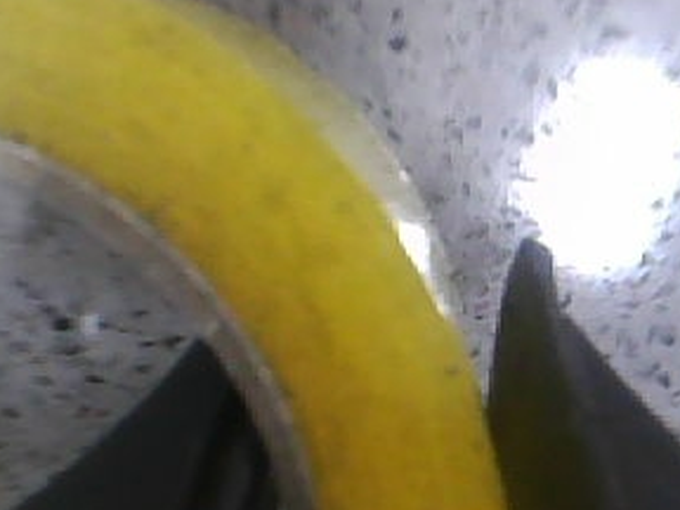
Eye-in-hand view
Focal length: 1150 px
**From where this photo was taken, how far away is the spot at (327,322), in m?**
About 0.092 m

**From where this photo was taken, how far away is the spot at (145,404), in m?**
About 0.098 m

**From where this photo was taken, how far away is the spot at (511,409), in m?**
About 0.116 m

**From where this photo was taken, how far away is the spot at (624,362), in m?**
About 0.175 m

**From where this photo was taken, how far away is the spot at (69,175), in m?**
About 0.089 m

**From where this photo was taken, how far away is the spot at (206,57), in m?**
About 0.089 m

